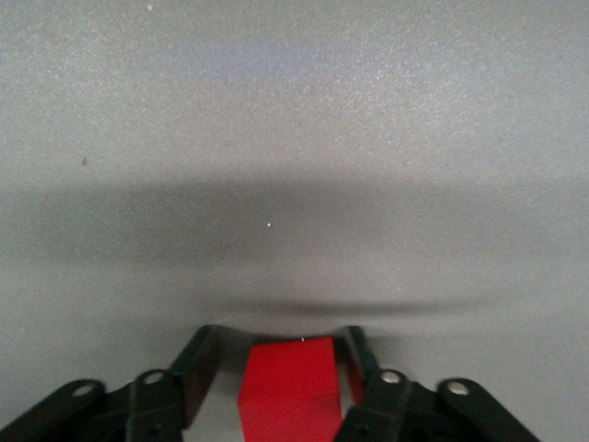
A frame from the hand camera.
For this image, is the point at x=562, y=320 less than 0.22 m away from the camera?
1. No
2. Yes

2.

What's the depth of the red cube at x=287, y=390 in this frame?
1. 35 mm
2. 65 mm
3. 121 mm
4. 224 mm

3.

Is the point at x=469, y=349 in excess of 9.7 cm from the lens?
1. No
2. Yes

2.

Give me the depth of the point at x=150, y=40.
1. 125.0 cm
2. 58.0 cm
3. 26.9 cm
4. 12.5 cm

4.

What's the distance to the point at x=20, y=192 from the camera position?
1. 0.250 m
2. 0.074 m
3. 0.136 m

3.

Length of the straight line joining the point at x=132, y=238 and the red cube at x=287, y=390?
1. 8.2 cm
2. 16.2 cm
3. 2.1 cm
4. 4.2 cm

1.

